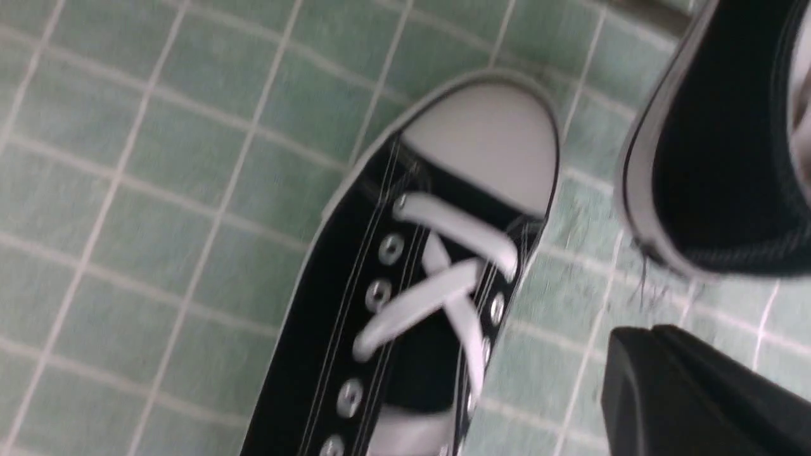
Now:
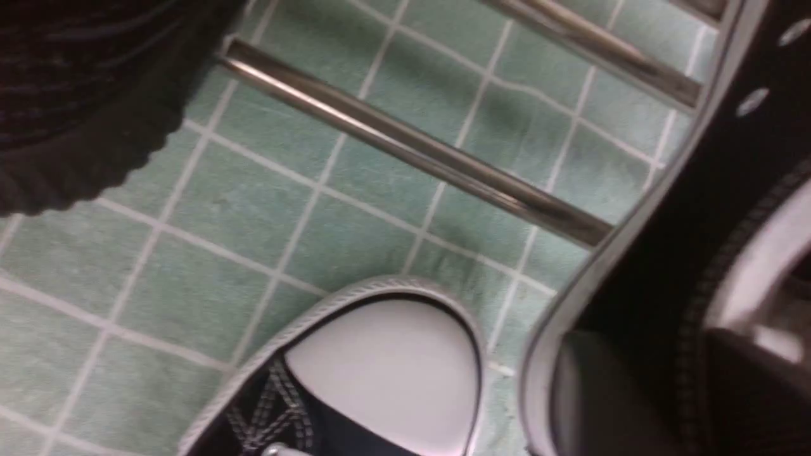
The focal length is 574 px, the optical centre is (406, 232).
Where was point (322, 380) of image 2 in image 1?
[434, 146]
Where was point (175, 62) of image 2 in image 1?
out of view
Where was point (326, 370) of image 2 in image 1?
[436, 139]
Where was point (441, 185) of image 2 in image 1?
[510, 6]
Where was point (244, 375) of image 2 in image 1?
[362, 167]
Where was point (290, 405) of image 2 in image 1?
[409, 168]
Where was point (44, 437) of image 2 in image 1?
[212, 219]
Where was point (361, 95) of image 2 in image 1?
out of view
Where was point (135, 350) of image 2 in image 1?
[274, 151]
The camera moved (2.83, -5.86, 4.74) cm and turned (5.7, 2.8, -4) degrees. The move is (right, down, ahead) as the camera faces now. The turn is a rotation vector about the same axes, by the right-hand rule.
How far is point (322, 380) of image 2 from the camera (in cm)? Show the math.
Match in image 1: (434, 146)
Lens distortion: small
Without the rotation = (434, 146) rotated by (-5.7, -2.8, 4) degrees = (410, 205)
Disparity in y = 205 − 380 = -175 px
Pixels from centre = 205 − 232 = -27 px
Depth = (focal length × move down − pixels from centre × move ahead) / disparity = (574 × (-5.86) − (-27) × 4.74) / (-175) = (-3363.64 − (-127.98)) / (-175) = -3235.66 / (-175) = 18.5 cm
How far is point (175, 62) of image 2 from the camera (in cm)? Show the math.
Match in image 1: out of view, so can't triangulate
Depth by eye ≈ 13.6 cm
